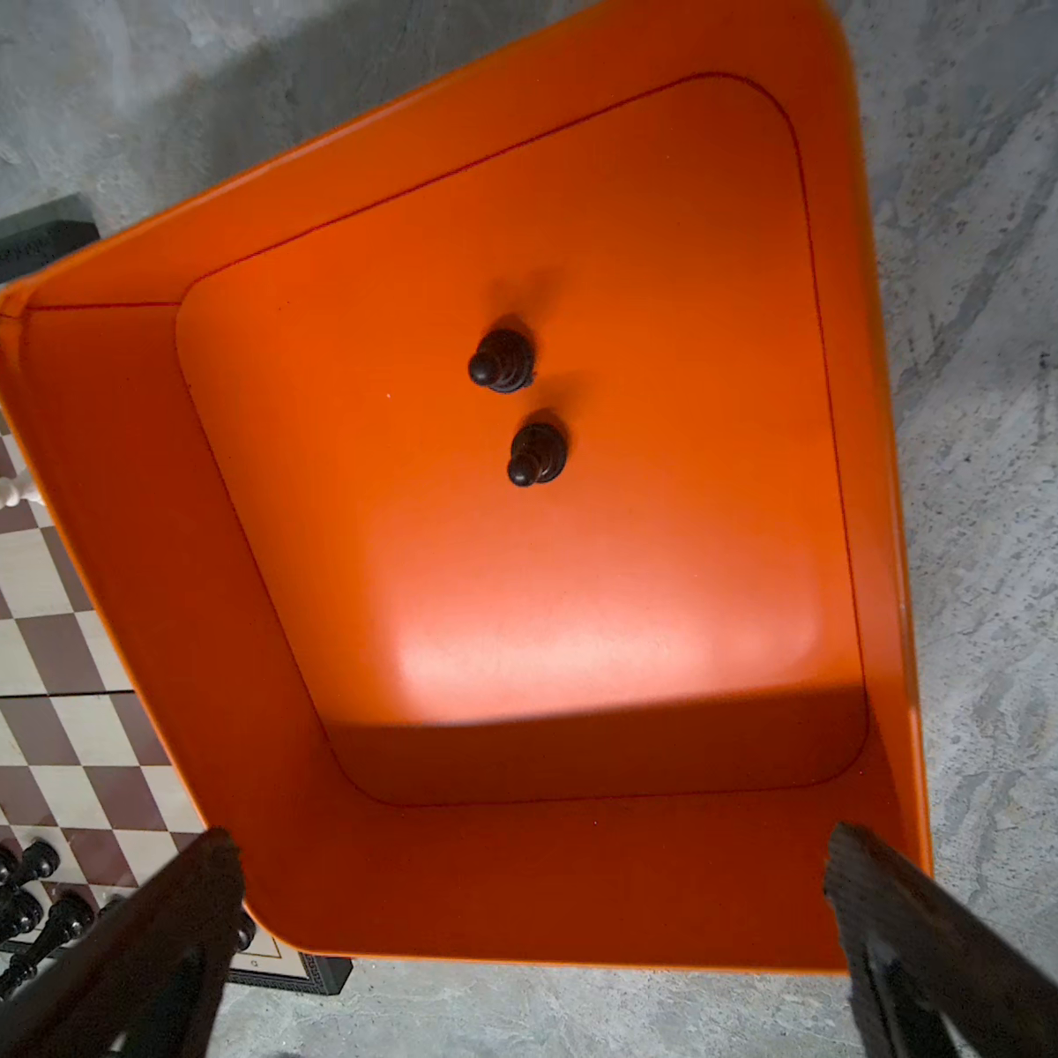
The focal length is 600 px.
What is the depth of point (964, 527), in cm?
15.2
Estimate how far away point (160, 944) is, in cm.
7.0
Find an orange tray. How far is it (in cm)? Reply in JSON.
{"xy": [545, 711], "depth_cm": 19.6}
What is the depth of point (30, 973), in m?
0.254
